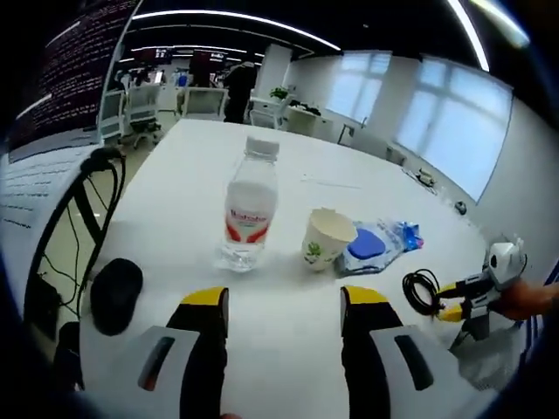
the cup located at (326, 238)/the bottle located at (247, 209) farther from lens ... the cup
further back: the surface at (270, 352) or the surface at (381, 175) ... the surface at (381, 175)
dist the bottle located at (247, 209) to the cup located at (326, 238) ... 11.2 cm
more distant: the surface at (418, 165) or the surface at (352, 299) ... the surface at (418, 165)
the surface at (336, 279) distance from viewpoint ... 26.9 cm
the surface at (334, 85) or the surface at (133, 142) in front ... the surface at (133, 142)
point-to-point distance the surface at (418, 165)–the surface at (336, 279) ... 272.5 cm
